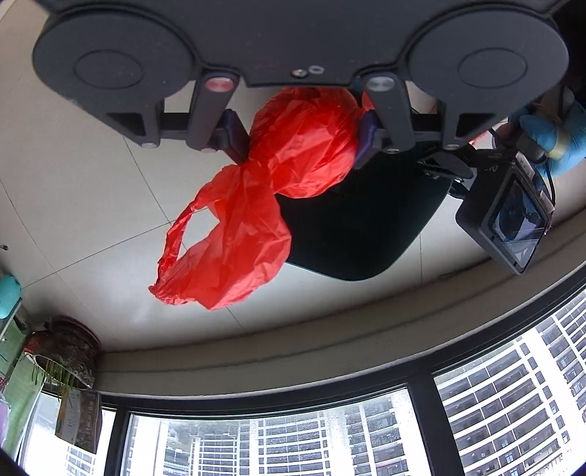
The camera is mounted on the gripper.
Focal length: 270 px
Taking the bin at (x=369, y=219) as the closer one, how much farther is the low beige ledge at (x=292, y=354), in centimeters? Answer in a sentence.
The distance from the camera to the low beige ledge at (x=292, y=354) minus the distance to the bin at (x=369, y=219) comes out to 33.1cm.
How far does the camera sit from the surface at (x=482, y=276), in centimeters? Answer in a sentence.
The estimated depth of the surface at (x=482, y=276) from the camera is 70.3cm.
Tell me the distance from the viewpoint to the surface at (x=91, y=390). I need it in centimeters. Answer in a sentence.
From where the picture was taken, the surface at (x=91, y=390) is about 76.4cm away.
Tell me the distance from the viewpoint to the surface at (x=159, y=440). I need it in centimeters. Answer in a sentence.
The estimated depth of the surface at (x=159, y=440) from the camera is 64.7cm.
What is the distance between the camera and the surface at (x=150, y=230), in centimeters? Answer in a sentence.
The surface at (x=150, y=230) is at a depth of 58.4cm.
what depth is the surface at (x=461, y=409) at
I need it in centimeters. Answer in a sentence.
The distance from the camera to the surface at (x=461, y=409) is 51.0cm.
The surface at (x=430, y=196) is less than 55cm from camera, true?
yes
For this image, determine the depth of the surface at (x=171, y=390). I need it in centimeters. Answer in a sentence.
Looking through the camera, the surface at (x=171, y=390) is about 73.4cm away.
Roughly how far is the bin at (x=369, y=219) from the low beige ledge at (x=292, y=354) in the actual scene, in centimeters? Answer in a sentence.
The distance from the bin at (x=369, y=219) to the low beige ledge at (x=292, y=354) is 51.9cm.
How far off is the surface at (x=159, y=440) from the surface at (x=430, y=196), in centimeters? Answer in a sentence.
The direct distance between the surface at (x=430, y=196) and the surface at (x=159, y=440) works out to 108.0cm.
